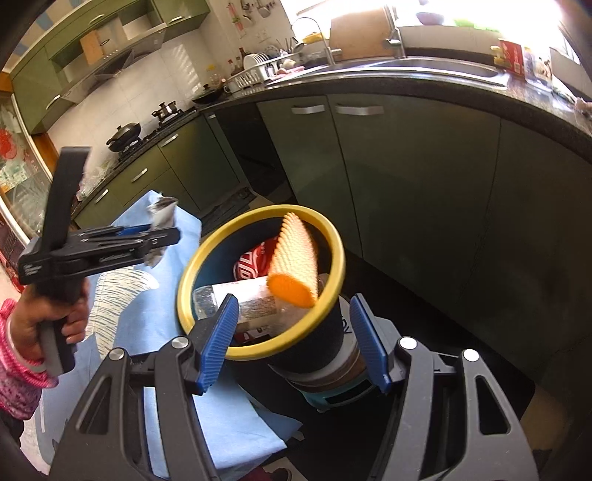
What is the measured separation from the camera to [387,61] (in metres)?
0.513

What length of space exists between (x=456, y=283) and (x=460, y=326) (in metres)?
0.257

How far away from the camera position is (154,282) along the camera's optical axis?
10.60 inches

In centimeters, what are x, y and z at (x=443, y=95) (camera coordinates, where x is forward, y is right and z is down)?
(25.0, 24.2, -23.6)

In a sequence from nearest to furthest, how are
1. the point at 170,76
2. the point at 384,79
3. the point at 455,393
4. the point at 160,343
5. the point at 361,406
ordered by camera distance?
the point at 455,393, the point at 160,343, the point at 384,79, the point at 361,406, the point at 170,76

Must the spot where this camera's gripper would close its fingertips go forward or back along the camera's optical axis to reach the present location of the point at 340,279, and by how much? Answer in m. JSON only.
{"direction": "forward", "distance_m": 0.098}

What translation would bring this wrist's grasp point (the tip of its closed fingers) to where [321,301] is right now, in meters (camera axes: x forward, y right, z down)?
(0.085, 0.026, 0.021)

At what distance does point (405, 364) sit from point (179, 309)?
280 mm

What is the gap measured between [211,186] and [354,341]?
1621mm

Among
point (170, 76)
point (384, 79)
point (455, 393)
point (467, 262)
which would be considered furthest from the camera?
point (170, 76)

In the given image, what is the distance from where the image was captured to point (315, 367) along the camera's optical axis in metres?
0.378

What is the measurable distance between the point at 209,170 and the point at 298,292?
165.6 cm

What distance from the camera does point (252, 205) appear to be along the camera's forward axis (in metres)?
1.644

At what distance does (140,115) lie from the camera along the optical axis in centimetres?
143.7

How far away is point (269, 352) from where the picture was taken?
19.7 cm

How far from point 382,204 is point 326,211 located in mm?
344

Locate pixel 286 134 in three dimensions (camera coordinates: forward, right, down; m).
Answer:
(0.750, -0.025, -0.381)

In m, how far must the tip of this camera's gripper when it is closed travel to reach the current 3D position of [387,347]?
0.065

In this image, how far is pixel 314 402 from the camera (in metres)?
0.518

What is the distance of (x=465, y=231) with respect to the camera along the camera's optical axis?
1.296ft

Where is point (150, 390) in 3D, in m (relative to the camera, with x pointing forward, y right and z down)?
(0.148, -0.136, 0.142)

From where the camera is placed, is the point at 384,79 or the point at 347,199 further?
the point at 347,199

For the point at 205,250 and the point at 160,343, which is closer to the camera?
the point at 160,343

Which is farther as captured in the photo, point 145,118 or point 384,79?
point 145,118

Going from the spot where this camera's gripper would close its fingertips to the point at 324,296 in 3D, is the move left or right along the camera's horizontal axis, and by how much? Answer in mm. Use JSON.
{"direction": "right", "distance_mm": 29}

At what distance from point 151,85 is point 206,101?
65.8cm

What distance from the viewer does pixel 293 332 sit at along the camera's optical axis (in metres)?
0.201
